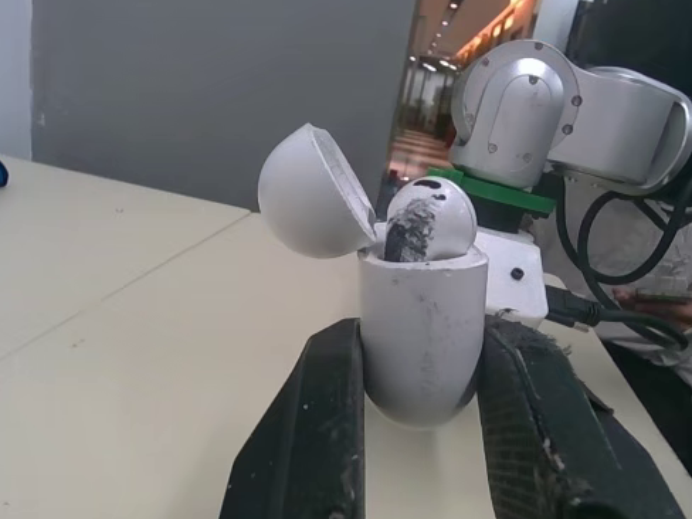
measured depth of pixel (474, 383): 8 cm
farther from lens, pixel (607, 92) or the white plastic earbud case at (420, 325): pixel (607, 92)
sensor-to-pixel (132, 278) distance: 44 cm
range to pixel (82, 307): 38 cm
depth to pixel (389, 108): 79 cm
